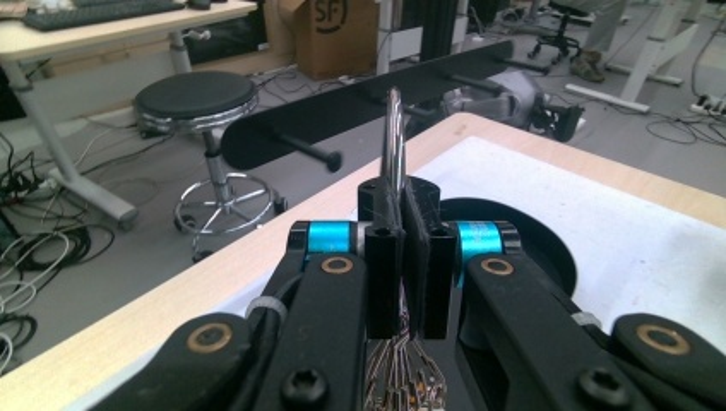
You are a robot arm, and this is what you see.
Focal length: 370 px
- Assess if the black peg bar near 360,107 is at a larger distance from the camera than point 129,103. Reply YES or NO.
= NO
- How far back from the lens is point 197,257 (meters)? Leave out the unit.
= 1.179
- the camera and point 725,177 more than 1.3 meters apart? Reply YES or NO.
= YES
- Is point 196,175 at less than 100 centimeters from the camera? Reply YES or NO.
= NO
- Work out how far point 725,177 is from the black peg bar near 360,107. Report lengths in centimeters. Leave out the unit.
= 220.0
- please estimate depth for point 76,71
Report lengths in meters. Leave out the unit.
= 1.344
